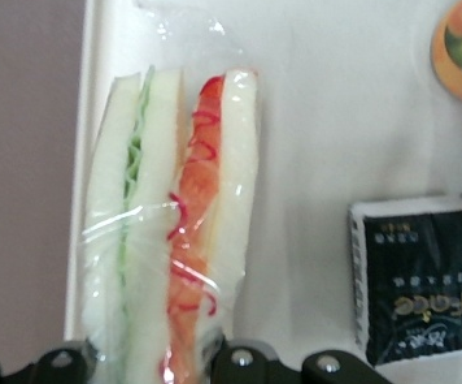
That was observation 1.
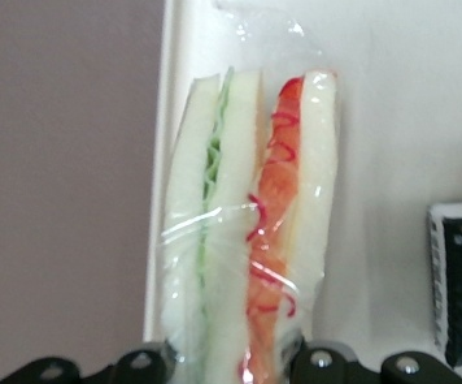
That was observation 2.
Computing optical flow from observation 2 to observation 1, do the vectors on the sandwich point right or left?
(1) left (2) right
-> (1)
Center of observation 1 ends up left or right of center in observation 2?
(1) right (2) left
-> (1)
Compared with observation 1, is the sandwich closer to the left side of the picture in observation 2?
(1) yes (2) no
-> (2)
